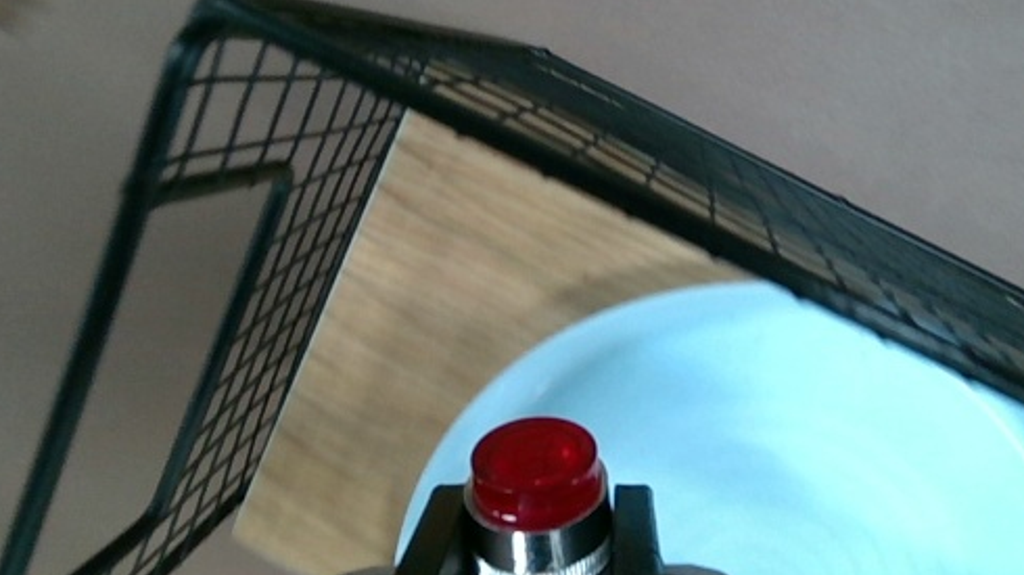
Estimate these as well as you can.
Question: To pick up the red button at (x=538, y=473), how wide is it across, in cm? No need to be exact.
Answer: Approximately 2 centimetres.

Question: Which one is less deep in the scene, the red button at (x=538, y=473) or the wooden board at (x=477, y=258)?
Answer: The red button.

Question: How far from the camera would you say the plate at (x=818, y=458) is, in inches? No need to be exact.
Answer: Approximately 8 inches.

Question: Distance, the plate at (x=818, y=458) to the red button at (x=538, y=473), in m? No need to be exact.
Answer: Approximately 0.10 metres.

